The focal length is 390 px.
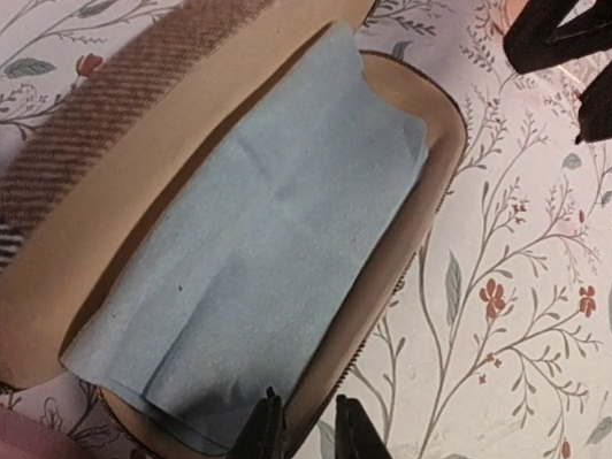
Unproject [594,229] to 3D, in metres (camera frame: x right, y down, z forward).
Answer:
(0.167, 0.001, 0.186)

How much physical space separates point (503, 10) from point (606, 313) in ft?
0.692

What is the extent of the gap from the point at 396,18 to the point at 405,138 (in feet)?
0.290

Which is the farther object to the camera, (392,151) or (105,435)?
(392,151)

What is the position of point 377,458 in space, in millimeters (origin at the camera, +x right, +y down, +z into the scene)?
(14, 44, 66)

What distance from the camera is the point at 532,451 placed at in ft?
0.441

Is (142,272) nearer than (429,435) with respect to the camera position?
Yes

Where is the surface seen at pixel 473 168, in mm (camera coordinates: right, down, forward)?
(76, -27, 166)

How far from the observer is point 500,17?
0.723 feet

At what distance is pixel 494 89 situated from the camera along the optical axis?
189mm

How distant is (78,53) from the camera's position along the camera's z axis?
0.413 feet

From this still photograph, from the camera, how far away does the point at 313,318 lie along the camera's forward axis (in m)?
0.116

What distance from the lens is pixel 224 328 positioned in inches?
4.10

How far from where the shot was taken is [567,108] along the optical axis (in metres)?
0.212

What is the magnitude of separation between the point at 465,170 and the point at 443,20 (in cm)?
10.1

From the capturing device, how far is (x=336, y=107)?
0.432ft

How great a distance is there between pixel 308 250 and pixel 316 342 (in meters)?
0.028

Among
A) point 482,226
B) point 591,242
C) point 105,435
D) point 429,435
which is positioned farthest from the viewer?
point 591,242

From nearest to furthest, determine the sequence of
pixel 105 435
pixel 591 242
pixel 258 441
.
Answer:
pixel 258 441, pixel 105 435, pixel 591 242

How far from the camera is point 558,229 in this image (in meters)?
0.174

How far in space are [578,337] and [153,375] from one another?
7.43 inches

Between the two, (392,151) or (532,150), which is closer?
(392,151)
